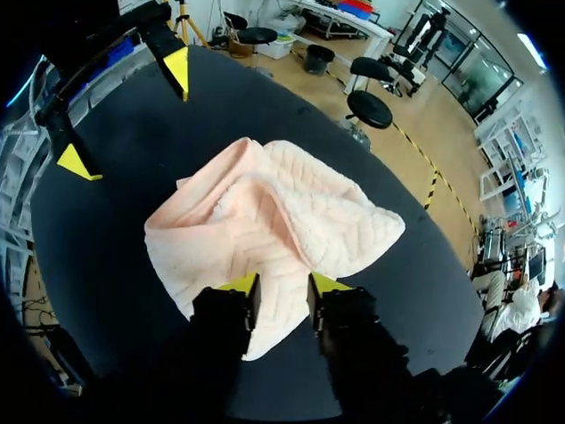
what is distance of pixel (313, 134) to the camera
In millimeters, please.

271 mm.

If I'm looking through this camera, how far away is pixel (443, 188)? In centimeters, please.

124.4 cm.

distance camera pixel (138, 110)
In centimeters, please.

24.2 cm.

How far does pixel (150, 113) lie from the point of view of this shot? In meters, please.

0.244 m.

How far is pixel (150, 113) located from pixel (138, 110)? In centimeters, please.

4.1 cm.

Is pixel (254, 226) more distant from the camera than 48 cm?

No.

